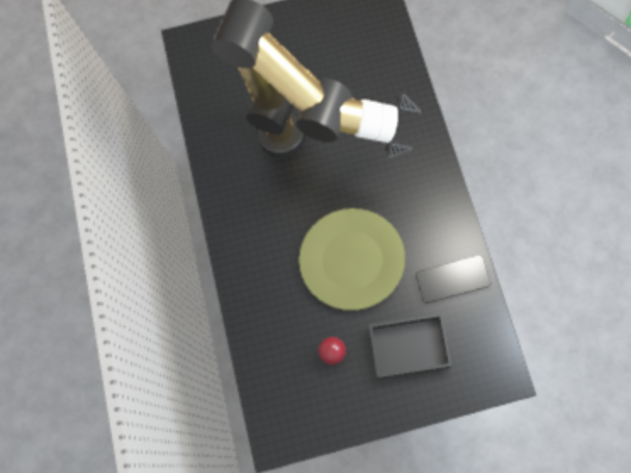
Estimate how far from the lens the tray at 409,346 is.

Approximately 1.49 m.

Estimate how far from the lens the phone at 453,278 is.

Approximately 1.52 m.

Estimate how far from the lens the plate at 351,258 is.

Approximately 1.57 m.

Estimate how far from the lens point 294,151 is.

Approximately 1.66 m.

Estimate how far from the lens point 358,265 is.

Approximately 1.56 m.

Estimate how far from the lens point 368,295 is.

Approximately 1.53 m.

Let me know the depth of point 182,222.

2.33 m.

